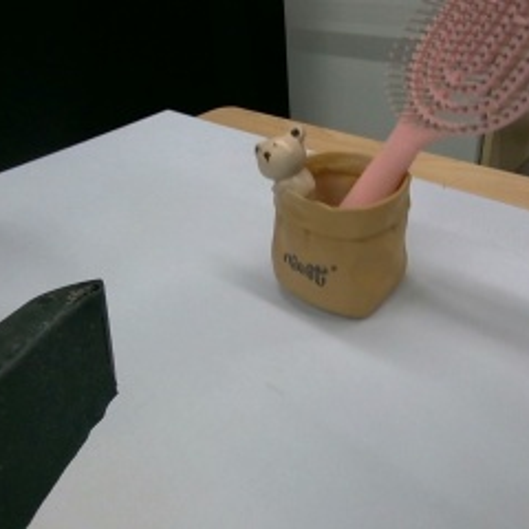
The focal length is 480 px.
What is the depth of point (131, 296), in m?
0.322
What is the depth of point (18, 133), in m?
1.204
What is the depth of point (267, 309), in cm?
30.0
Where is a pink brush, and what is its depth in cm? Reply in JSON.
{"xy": [488, 51], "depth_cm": 22.6}
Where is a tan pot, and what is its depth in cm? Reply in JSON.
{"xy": [338, 247], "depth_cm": 25.5}
